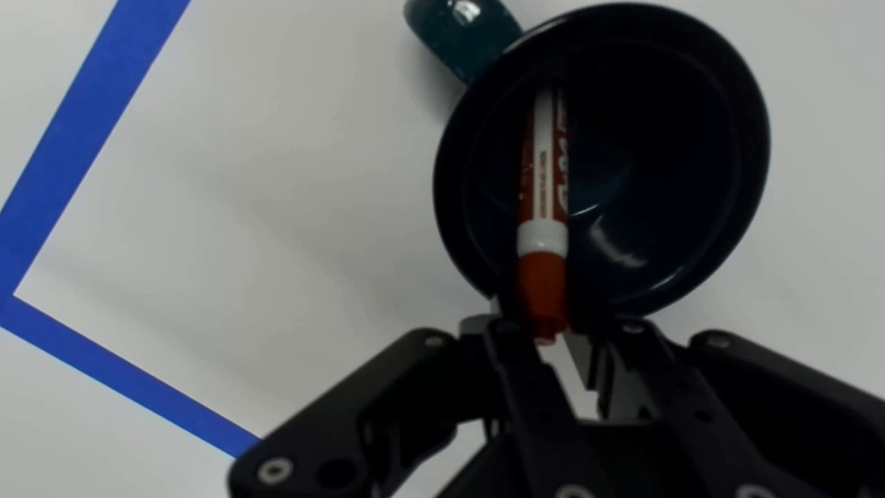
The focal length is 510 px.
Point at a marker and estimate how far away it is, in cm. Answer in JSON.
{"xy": [543, 187], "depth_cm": 16.9}
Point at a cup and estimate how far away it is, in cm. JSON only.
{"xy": [754, 155], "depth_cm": 16.1}
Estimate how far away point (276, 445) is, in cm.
8.7
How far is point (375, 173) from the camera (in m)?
0.25
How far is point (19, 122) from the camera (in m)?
0.24
